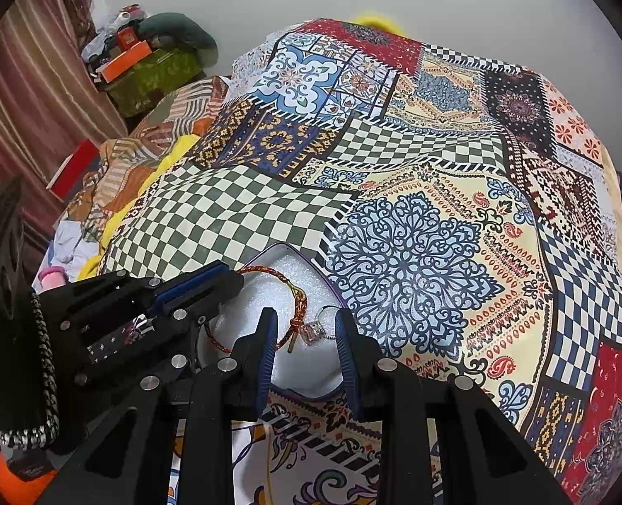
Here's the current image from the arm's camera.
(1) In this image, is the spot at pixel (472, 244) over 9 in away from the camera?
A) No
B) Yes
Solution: A)
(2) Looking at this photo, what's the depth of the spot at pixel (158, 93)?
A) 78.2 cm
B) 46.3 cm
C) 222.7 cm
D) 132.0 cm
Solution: A)
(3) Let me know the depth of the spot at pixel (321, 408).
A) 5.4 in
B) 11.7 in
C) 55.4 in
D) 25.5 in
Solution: A)
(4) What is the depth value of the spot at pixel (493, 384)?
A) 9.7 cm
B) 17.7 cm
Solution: A)
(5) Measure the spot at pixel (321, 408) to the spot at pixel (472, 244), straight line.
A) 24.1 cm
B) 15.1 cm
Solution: B)
